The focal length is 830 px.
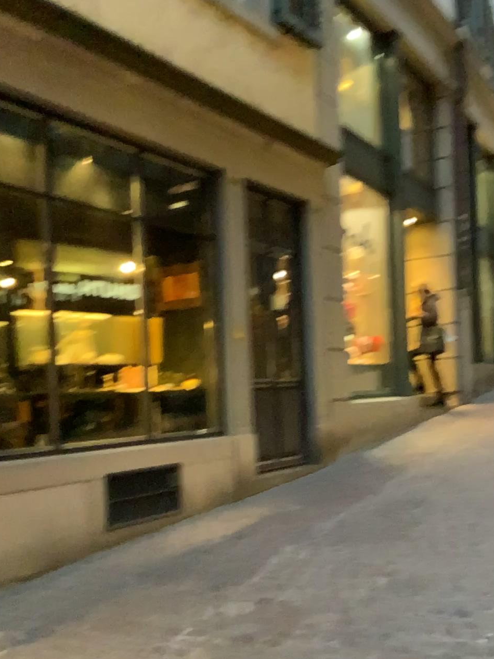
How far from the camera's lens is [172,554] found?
4.56 metres

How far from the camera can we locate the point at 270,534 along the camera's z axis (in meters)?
4.83

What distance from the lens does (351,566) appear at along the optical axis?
4.15m

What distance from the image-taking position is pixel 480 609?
3.42 m

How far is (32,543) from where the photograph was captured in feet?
14.6

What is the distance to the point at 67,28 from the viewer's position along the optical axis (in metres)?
4.78

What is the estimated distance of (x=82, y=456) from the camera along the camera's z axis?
484 centimetres

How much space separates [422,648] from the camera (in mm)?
3076
